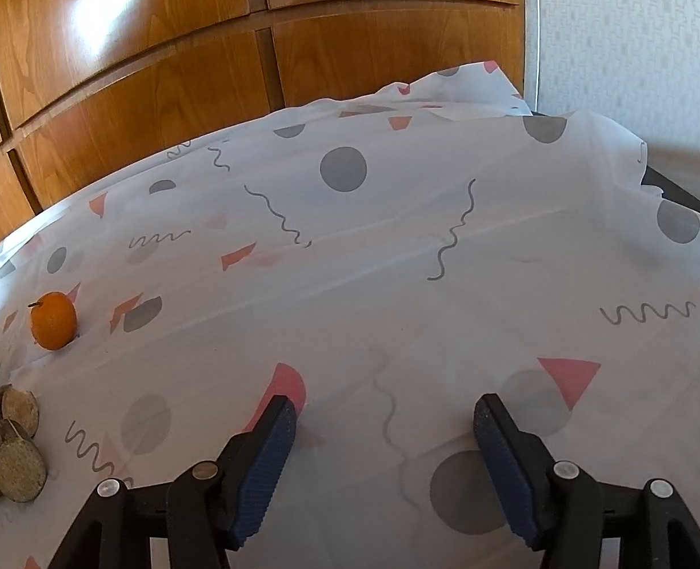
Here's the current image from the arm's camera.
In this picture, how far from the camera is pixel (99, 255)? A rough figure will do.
26 cm.
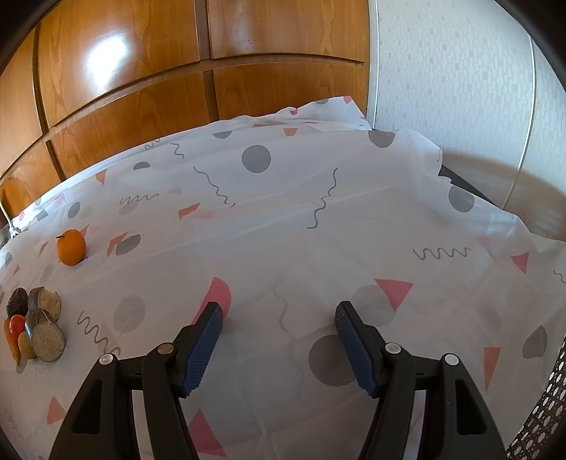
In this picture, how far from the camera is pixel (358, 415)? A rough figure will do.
7 cm.
